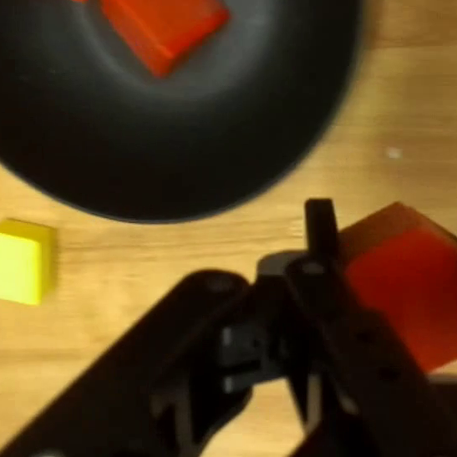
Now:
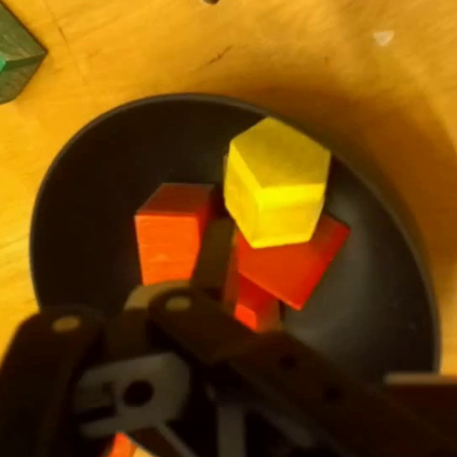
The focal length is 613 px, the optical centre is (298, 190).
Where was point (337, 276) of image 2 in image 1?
[234, 39]
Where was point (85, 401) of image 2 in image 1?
on the gripper
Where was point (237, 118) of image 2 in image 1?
out of view
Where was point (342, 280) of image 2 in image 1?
[239, 45]
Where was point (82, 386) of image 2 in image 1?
on the gripper
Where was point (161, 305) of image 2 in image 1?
on the gripper
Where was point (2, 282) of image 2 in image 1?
out of view
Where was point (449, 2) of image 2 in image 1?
out of view
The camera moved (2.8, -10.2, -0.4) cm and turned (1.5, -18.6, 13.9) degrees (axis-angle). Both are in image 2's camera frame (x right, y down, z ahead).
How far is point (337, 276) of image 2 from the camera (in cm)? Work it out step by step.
Match in image 1: (234, 39)
Lens distortion: small
Without the rotation = (234, 39) rotated by (-1.5, 18.6, -13.9) degrees = (400, 50)
Shift in y = 50 - 276 = -226 px
Pixels from centre = 50 - 190 = -140 px
Depth = (focal length * move down - pixels from centre * move ahead) / shift = (613 * (-10.2) - (-140) * (-0.4)) / (-226) = (-6252.6 - 56) / (-226) = -6308.6 / (-226) = 27.9 cm
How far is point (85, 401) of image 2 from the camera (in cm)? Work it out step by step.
Match in image 1: it moves with the camera, so can't triangulate
Depth by eye ~ 9.7 cm
